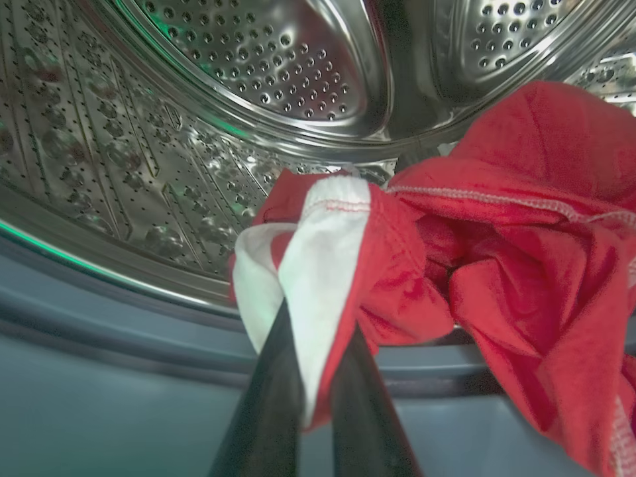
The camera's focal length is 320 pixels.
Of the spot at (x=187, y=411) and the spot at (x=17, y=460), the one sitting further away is the spot at (x=187, y=411).
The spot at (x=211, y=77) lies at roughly 341 millimetres from the camera.
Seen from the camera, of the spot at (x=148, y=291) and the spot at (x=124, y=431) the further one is the spot at (x=148, y=291).
